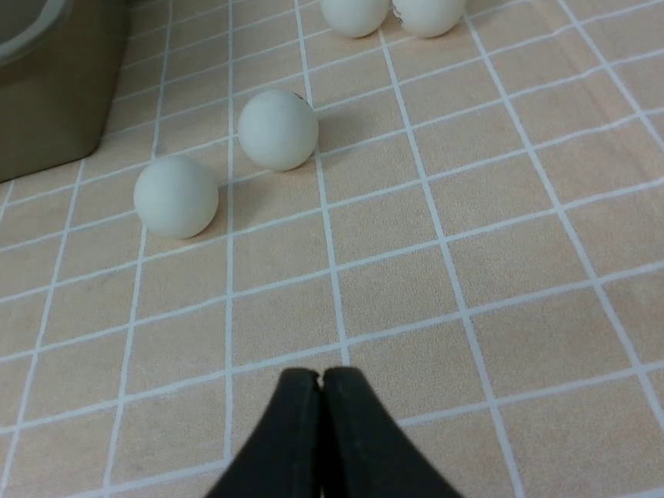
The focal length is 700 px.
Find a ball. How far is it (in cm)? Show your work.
Location: (175, 190)
Edge pixels: (133, 197), (218, 197)
Apparent span = 218 − 133 = 85 px
Physical span ≈ 3.9 cm
Distance from the camera = focal length × physical span / apparent span = 700 × 3.9 / 85 = 32.1 cm
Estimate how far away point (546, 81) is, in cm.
33.7
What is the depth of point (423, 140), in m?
0.337
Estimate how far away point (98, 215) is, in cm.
38.2
